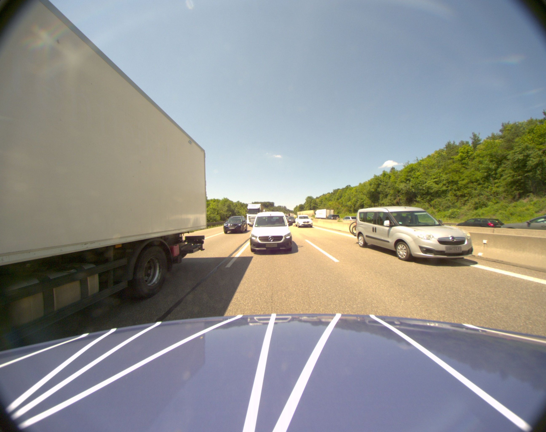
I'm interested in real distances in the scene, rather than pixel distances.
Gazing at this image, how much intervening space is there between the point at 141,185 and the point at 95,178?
89cm

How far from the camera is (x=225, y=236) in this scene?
16276 mm

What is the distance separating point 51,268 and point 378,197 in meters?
78.0

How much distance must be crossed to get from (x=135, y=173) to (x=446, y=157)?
61791 millimetres

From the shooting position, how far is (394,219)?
873 centimetres

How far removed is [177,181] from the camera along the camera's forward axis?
16.0 ft

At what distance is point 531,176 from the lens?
26.6 metres

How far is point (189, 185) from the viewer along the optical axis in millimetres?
5539

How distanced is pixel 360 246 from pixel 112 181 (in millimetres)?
9023

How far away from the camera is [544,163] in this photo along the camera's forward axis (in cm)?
2515

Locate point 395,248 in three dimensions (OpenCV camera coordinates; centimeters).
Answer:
(406, 101, 639)

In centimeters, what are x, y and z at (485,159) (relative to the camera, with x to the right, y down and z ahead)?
(3695, -1011, 3347)

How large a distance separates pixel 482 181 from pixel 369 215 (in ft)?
142

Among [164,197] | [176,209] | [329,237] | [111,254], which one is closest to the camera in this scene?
[111,254]

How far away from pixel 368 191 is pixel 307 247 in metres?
68.3

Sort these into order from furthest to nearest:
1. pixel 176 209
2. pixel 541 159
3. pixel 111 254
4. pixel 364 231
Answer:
1. pixel 541 159
2. pixel 364 231
3. pixel 176 209
4. pixel 111 254

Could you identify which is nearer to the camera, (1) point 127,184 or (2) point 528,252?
(1) point 127,184

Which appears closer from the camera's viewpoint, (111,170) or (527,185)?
(111,170)

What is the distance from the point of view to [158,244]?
403 cm

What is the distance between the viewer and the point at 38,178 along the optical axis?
199 cm

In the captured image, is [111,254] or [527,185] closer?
[111,254]

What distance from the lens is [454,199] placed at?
118 feet

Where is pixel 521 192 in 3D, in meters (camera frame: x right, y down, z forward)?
(37.73, -3.91, 29.29)
